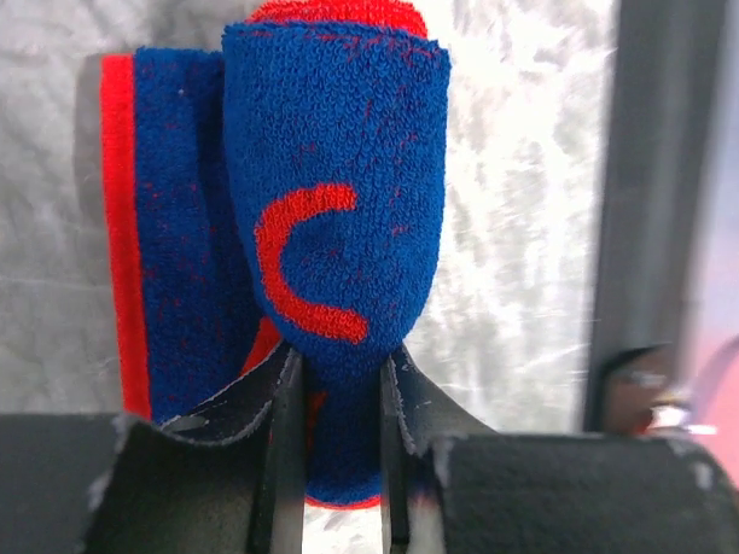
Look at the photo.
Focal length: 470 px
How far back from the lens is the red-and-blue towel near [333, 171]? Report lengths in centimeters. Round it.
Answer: 10
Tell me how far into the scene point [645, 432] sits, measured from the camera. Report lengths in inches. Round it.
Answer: 13
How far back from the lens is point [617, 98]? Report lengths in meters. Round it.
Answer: 0.24
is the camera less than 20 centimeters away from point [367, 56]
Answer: Yes.
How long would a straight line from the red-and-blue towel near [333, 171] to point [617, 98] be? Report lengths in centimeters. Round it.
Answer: 20
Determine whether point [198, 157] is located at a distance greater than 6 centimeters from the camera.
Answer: Yes.
